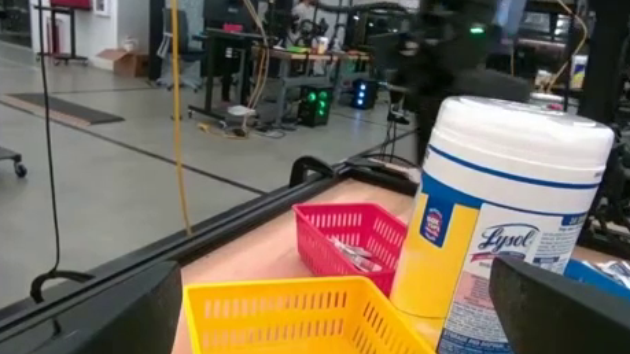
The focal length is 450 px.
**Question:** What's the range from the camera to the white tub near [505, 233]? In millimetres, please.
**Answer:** The depth of the white tub near [505, 233] is 257 millimetres.

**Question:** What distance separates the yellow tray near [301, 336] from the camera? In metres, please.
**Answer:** The yellow tray near [301, 336] lies at roughly 0.347 metres from the camera.

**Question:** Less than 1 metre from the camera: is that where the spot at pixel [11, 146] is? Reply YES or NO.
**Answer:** NO

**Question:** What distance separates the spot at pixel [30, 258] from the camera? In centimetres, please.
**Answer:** The range from the camera to the spot at pixel [30, 258] is 160.0 centimetres.

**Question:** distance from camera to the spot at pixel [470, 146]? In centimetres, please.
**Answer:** The camera sees the spot at pixel [470, 146] at a depth of 25.2 centimetres.

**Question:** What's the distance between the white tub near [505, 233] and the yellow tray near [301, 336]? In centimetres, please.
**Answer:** Measured point to point, the white tub near [505, 233] and the yellow tray near [301, 336] are 17.7 centimetres apart.

